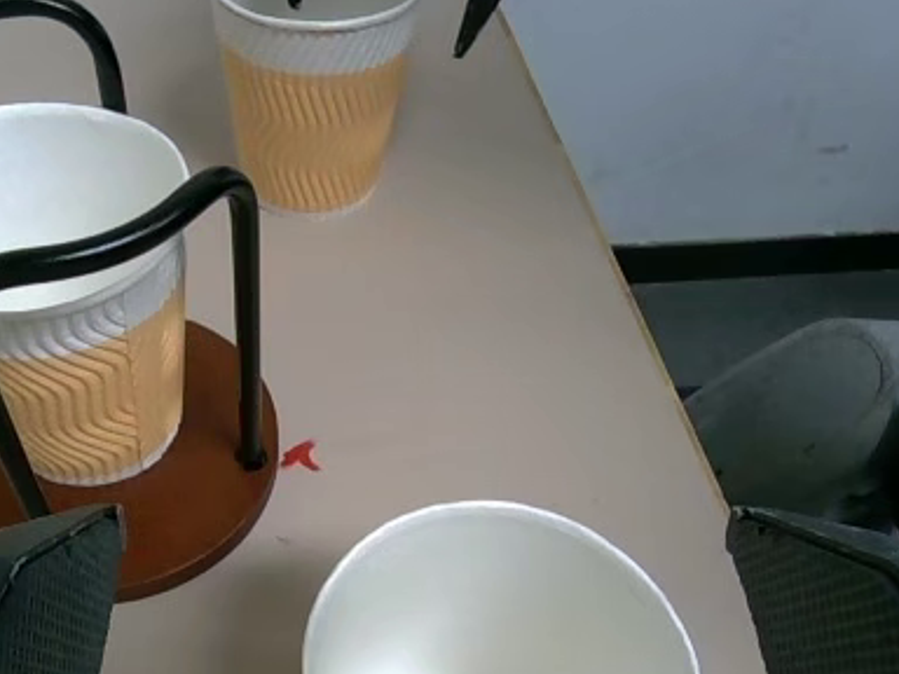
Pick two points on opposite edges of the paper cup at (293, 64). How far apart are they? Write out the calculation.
Actual size ≈ 6.1 cm
Opposite edges: (224, 69), (407, 58)
Size in pixels = √((407 − 224)² + (69 − 58)²) = 183 px
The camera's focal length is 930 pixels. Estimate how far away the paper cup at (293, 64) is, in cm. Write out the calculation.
Depth = focal length × actual size / size in pixels = 930 × 6.1 / 183 = 31.0 cm
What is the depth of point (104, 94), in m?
0.231
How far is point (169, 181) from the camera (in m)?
0.226
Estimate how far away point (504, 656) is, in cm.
22.5
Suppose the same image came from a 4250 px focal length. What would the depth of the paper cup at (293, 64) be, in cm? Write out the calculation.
Depth = focal length × actual size / size in pixels = 4250 × 6.1 / 183 = 141.7 cm
